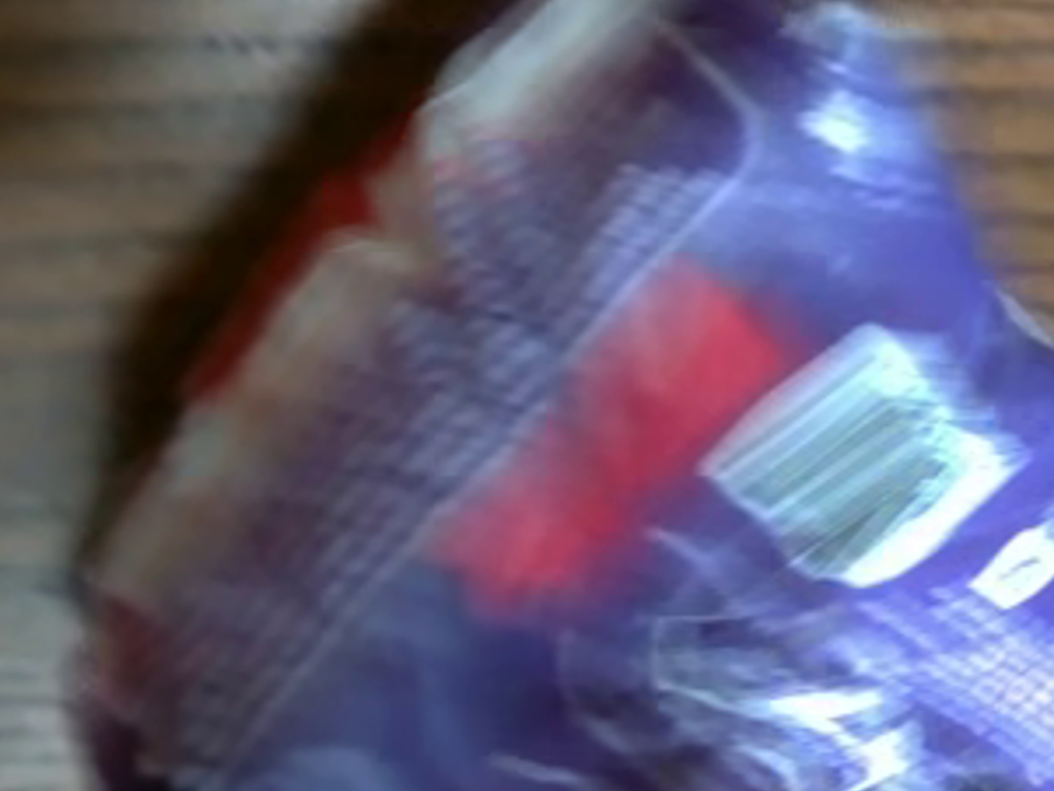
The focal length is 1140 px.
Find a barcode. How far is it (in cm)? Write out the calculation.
Pixel: (863, 463)
Edges: (778, 541), (955, 372)
Size in pixels = √((955 - 778)² + (541 - 372)²) = 245 px
Real size ≈ 2.2 cm
Distance from the camera = focal length · real size / size in pixels = 1140 · 2.2 / 245 = 10.2 cm
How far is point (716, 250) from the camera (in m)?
0.091
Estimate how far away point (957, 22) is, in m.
0.155
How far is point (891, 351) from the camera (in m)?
0.097
